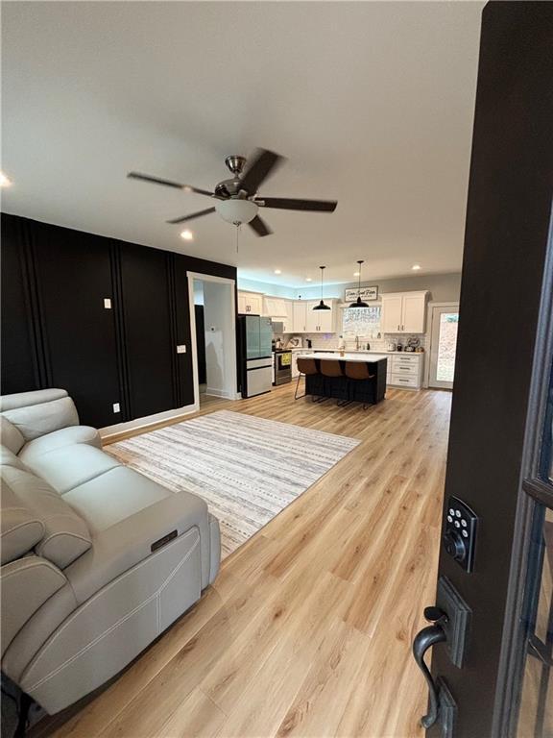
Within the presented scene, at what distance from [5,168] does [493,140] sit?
3.05 meters

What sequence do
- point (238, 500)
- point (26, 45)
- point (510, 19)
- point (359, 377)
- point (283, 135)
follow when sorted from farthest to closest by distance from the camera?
point (359, 377)
point (238, 500)
point (283, 135)
point (26, 45)
point (510, 19)

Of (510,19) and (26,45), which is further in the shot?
(26,45)

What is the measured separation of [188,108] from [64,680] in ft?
8.39

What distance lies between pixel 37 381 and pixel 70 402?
0.60m

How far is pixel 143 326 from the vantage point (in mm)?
4328

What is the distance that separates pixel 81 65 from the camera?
4.35 ft

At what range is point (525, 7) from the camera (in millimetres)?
440

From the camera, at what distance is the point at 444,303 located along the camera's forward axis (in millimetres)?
6391

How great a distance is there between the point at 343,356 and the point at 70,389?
4195mm

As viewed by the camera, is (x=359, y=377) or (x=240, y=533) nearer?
(x=240, y=533)

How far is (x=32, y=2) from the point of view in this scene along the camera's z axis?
1.07m

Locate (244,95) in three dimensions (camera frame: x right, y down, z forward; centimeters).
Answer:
(-17, -141, 151)

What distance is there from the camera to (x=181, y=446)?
361 cm

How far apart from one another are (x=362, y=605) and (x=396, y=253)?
182 inches

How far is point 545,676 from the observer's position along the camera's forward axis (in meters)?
0.47

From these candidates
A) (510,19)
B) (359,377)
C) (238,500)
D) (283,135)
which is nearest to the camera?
(510,19)

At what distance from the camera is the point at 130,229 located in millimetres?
3518

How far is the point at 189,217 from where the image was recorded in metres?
2.38

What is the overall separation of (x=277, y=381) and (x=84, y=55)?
617 centimetres

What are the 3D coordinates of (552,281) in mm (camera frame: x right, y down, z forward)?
(373, -119, 396)

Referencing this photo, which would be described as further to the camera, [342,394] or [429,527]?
[342,394]

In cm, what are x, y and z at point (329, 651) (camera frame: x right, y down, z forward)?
(24, 128, 133)
